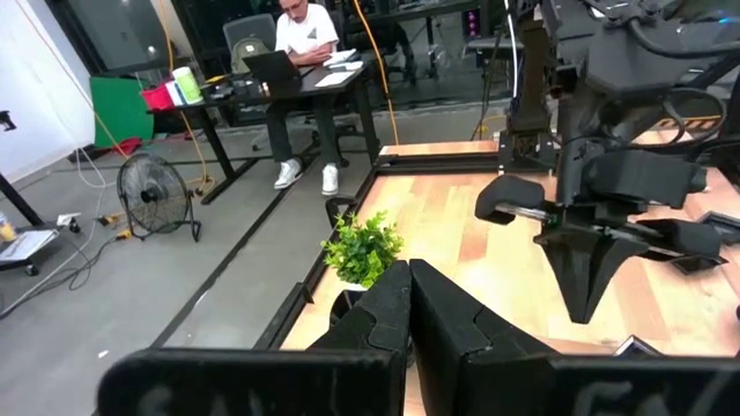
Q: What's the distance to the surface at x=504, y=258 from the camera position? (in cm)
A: Depth: 64 cm.
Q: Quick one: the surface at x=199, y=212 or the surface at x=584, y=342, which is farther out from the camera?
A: The surface at x=199, y=212.
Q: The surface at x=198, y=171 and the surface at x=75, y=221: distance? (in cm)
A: That's roughly 93 cm.
